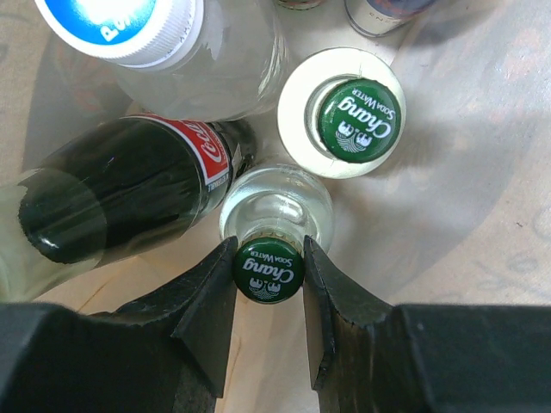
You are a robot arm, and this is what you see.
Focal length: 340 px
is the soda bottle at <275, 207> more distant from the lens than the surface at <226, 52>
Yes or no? Yes
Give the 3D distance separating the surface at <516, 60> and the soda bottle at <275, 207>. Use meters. 0.11 m
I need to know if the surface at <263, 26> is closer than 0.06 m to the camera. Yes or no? No
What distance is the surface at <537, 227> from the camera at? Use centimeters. 10 cm
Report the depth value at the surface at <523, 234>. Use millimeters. 98 mm
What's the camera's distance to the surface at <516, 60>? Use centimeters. 13 cm
